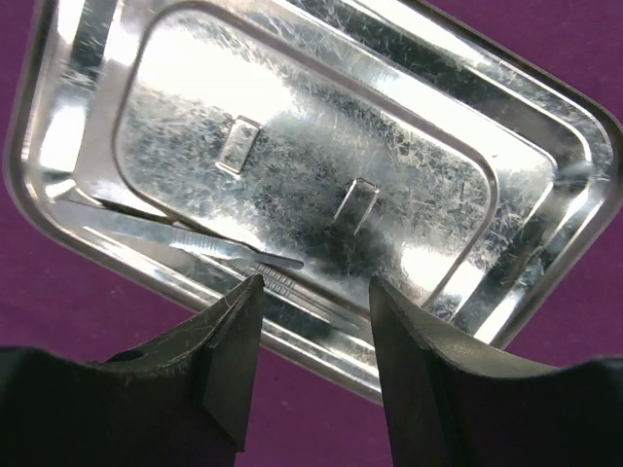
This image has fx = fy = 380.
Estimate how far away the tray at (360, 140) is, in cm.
17.1
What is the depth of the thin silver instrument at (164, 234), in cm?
19.1
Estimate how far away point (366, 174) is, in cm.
17.2
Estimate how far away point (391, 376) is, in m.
0.107
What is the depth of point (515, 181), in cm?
16.7
